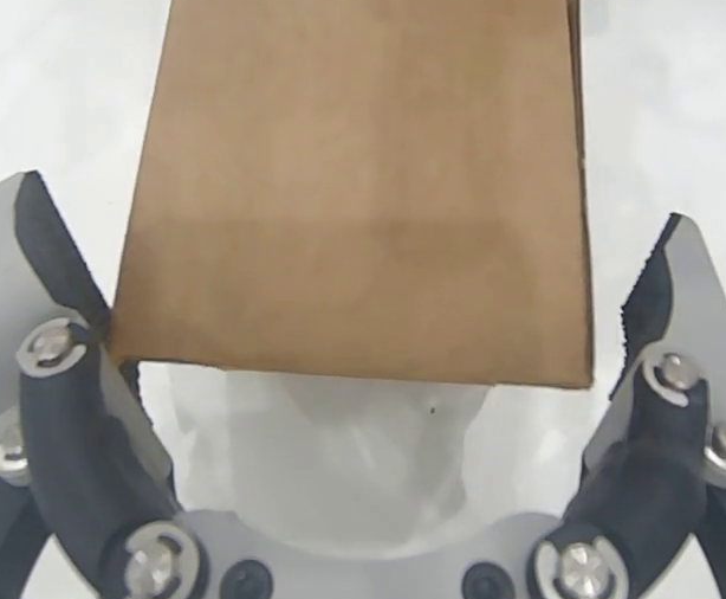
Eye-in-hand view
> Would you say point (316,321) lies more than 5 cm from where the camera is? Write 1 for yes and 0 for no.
1
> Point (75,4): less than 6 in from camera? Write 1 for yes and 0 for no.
0
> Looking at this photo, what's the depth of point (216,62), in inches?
4.0 in
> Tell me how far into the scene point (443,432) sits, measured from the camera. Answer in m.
0.174 m
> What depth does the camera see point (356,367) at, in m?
0.101 m
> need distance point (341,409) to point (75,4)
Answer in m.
0.175 m
